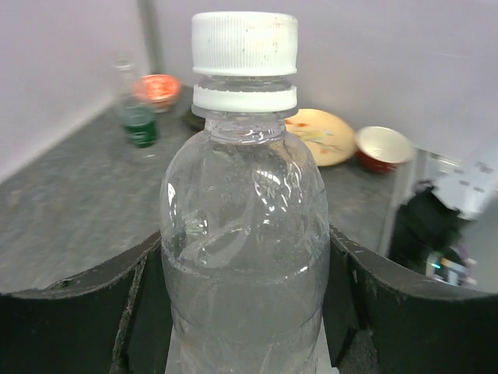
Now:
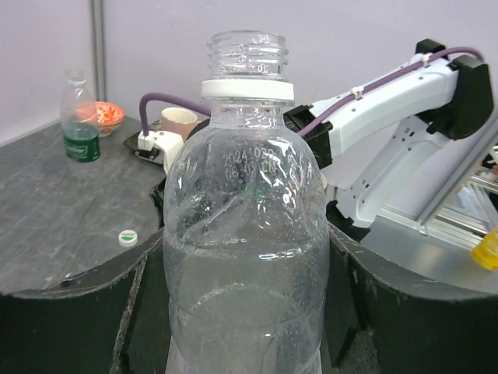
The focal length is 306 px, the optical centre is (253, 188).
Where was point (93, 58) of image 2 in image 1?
[145, 26]
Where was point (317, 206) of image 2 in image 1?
moved
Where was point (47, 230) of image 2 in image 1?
[117, 221]
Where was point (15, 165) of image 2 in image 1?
[84, 153]
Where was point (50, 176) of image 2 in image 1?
[116, 162]
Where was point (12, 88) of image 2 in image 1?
[72, 73]
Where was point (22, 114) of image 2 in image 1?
[86, 97]
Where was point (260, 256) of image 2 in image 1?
moved
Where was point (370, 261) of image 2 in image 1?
on the gripper
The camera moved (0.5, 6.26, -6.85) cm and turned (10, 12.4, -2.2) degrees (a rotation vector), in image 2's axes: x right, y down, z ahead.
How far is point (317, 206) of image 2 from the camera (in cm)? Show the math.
In image 1: it moved, so can't triangulate
Depth by eye ≈ 10.2 cm
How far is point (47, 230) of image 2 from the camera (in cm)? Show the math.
In image 1: (117, 221)
Lens distortion: small
Corrected for the turn = (117, 221) rotated by (-10, -12.4, 2.2) degrees = (18, 278)
Shift in y = 278 - 230 = 48 px
Pixels from centre = 278 - 188 = 90 px
Depth = (focal length × move down - pixels from centre × move ahead) / shift = (306 × 6.26 - 90 × (-6.85)) / 48 = (1915.56 - (-616.5)) / 48 = 2532.06 / 48 = 52.8 cm
